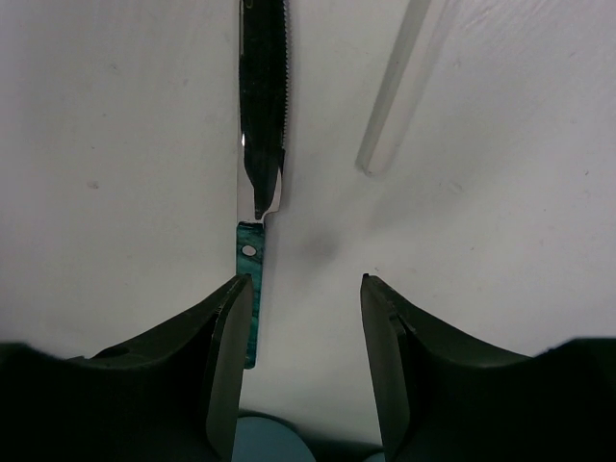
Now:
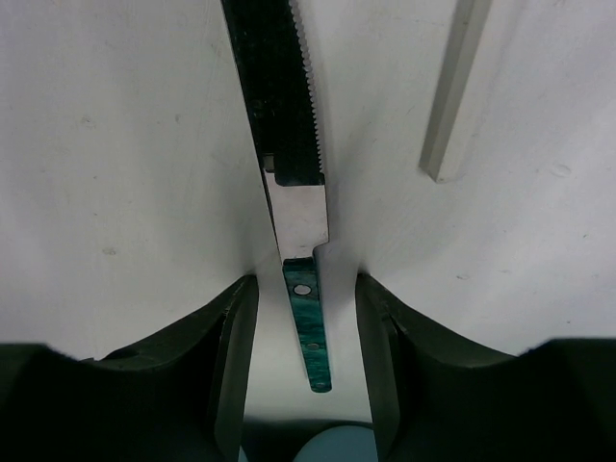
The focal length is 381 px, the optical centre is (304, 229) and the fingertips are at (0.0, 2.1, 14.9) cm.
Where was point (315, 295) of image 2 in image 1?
[258, 258]
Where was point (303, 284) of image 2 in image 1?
[250, 245]
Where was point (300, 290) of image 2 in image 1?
[247, 250]
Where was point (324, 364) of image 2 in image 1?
[254, 335]
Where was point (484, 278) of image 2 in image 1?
[396, 273]
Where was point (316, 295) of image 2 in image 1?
[259, 259]
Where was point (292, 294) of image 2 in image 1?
[239, 253]
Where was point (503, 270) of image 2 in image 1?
[411, 269]
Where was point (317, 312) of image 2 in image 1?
[257, 276]
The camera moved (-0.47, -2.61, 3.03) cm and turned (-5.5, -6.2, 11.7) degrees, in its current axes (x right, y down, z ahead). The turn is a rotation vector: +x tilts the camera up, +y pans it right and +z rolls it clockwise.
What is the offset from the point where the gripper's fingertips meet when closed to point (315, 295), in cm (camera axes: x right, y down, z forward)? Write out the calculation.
In image 1: (258, 258)
Lens distortion: small
Corrected for the turn = (258, 258) rotated by (5.5, 6.2, -11.7) degrees = (302, 226)
Parallax in y = 226 - 295 = -69 px
Pixels from centre = 226 - 229 = -3 px
Depth = (focal length * move down - pixels from centre * move ahead) / parallax = (381 * (-2.61) - (-3) * 3.03) / (-69) = (-994.41 - (-9.09)) / (-69) = -985.32 / (-69) = 14.3 cm
Right of the camera = (x - centre x) * depth / focal length = (315 - 304) * 14.3 / 381 = 0.4 cm
Down from the camera = (y - centre y) * depth / focal length = (295 - 229) * 14.3 / 381 = 2.5 cm
From the fingertips = (right, down, depth) - fingertips = (0.4, 2.5, 14.3) - (0.0, 2.1, 14.9) = (0.4, 0.4, -0.6) cm
Is that point where the fingertips would close? yes
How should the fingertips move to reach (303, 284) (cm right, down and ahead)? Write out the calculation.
In image 1: (250, 245)
Lens distortion: small
Corrected for the turn = (250, 245) rotated by (5.5, 6.2, -11.7) degrees = (292, 215)
Parallax in y = 215 - 284 = -69 px
Pixels from centre = 215 - 229 = -14 px
Depth = (focal length * move down - pixels from centre * move ahead) / parallax = (381 * (-2.61) - (-14) * 3.03) / (-69) = (-994.41 - (-42.42)) / (-69) = -951.99 / (-69) = 13.8 cm
Right of the camera = (x - centre x) * depth / focal length = (303 - 304) * 13.8 / 381 = 0.0 cm
Down from the camera = (y - centre y) * depth / focal length = (284 - 229) * 13.8 / 381 = 2.0 cm
From the fingertips = (right, down, depth) - fingertips = (0.0, 2.0, 13.8) - (0.0, 2.1, 14.9) = (0.0, -0.1, -1.1) cm
Is that point where the fingertips would close? yes
